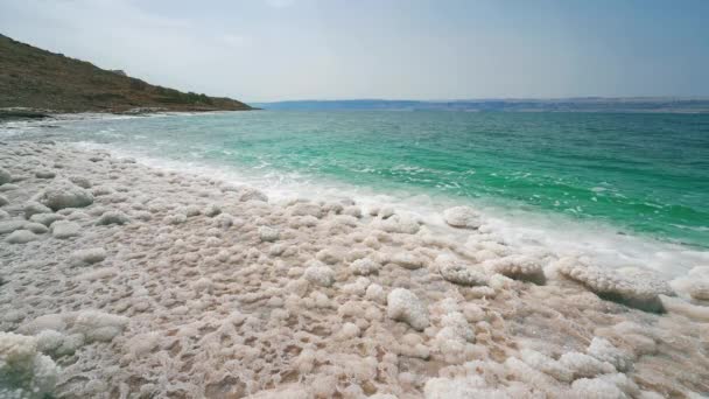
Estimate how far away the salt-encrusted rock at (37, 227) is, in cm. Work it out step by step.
Edge pixels: (25, 224), (47, 232)
True size ≈ 38.6 cm
Size in the image = √((47 - 25)² + (232 - 224)²) = 23 px
Focal length ≈ 300 px
Depth = focal length · true size / size in the image = 300 · 38.6 / 23 = 503.5 cm
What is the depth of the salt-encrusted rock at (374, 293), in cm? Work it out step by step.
Edge pixels: (366, 289), (386, 295)
True size ≈ 25.3 cm
Size in the image = √((386 - 366)² + (295 - 289)²) = 21 px
Depth = focal length · true size / size in the image = 300 · 25.3 / 21 = 361.4 cm
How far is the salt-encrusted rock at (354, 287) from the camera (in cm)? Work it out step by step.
Edge pixels: (342, 292), (368, 278)
True size ≈ 36.9 cm
Size in the image = √((368 - 342)² + (292 - 278)²) = 30 px
Depth = focal length · true size / size in the image = 300 · 36.9 / 30 = 369.0 cm
